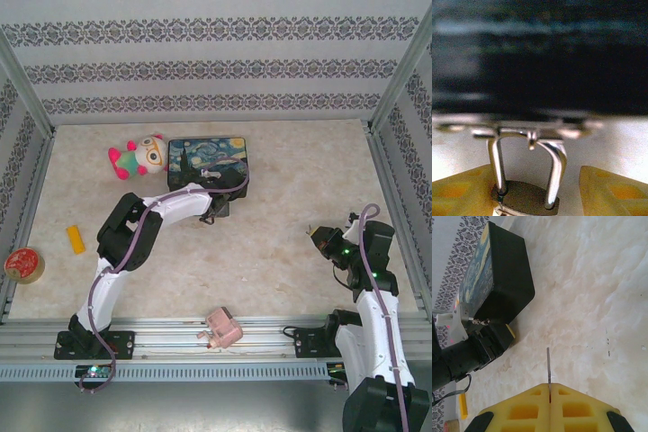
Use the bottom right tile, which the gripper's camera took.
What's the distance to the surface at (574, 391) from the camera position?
about 7.9 centimeters
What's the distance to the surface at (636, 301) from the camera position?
about 18.5 centimeters
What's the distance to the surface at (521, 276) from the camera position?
about 34.9 centimeters
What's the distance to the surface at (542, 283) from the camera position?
about 33.5 centimeters
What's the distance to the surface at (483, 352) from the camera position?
about 31.4 centimeters
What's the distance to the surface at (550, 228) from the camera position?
about 33.5 centimeters
